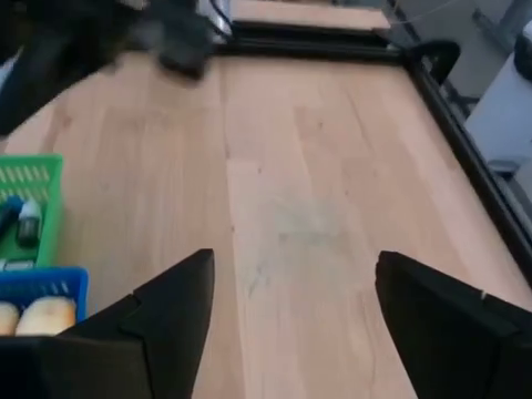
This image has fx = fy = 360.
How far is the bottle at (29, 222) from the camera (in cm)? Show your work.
Real size ≈ 4.4 cm
Opposite edges: (26, 248), (33, 200)
Size in pixels = sqrt((33 - 26)^2 + (248 - 200)^2) = 49 px
Depth = focal length * real size / size in pixels = 360 * 4.4 / 49 = 32.3 cm
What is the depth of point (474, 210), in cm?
41.3
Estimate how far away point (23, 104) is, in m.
0.169
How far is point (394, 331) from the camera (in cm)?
9.4
